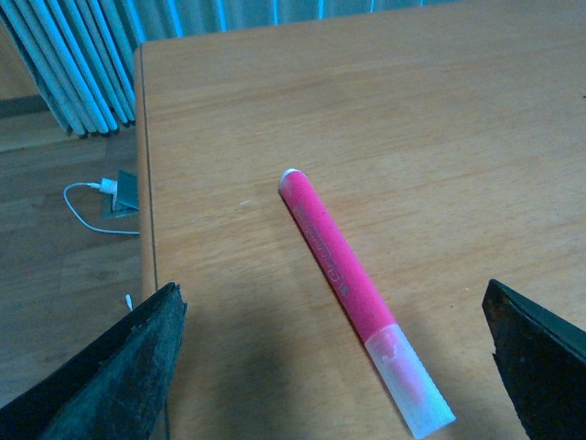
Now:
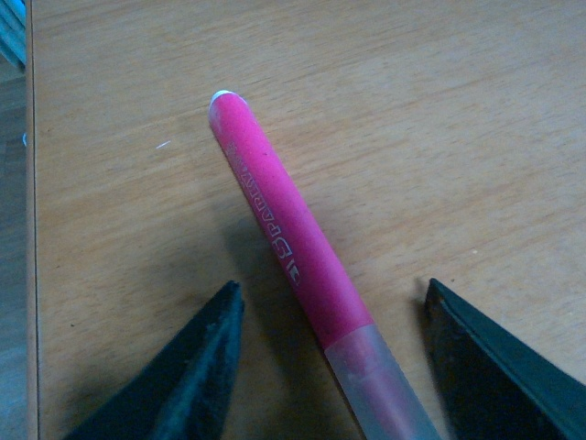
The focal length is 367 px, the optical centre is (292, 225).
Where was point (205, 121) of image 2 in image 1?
[275, 188]
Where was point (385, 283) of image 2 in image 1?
[405, 305]
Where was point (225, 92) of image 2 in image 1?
[293, 169]
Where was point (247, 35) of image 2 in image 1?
[303, 131]
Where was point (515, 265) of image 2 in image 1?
hidden
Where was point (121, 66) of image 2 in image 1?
[211, 146]
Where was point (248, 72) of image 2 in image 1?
[304, 157]
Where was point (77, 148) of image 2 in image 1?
[182, 200]
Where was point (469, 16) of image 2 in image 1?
[462, 129]
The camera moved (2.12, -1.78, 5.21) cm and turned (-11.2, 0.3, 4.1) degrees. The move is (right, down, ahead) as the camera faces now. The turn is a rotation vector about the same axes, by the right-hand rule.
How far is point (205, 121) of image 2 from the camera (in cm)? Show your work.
Match in image 1: (275, 188)
Lens distortion: small
Corrected for the turn = (275, 188) rotated by (11.2, -0.3, -4.1) degrees = (267, 115)
Parallax in x = 267 − 205 = 62 px
Pixels from centre = 267 − 292 = -25 px
Depth = (focal length × move right − pixels from centre × move ahead) / parallax = (367 × 2.12 − (-25) × 5.21) / 62 = (778.04 − (-130.25)) / 62 = 908.29 / 62 = 14.6 cm
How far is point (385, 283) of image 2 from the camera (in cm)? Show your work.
Match in image 1: (405, 305)
Lens distortion: small
Corrected for the turn = (405, 305) rotated by (11.2, -0.3, -4.1) degrees = (403, 224)
Parallax in y = 224 − 283 = -59 px
Pixels from centre = 224 − 225 = -1 px
Depth = (focal length × move down − pixels from centre × move ahead) / parallax = (367 × (-1.78) − (-1) × 5.21) / (-59) = (-653.26 − (-5.21)) / (-59) = -648.05 / (-59) = 11.0 cm
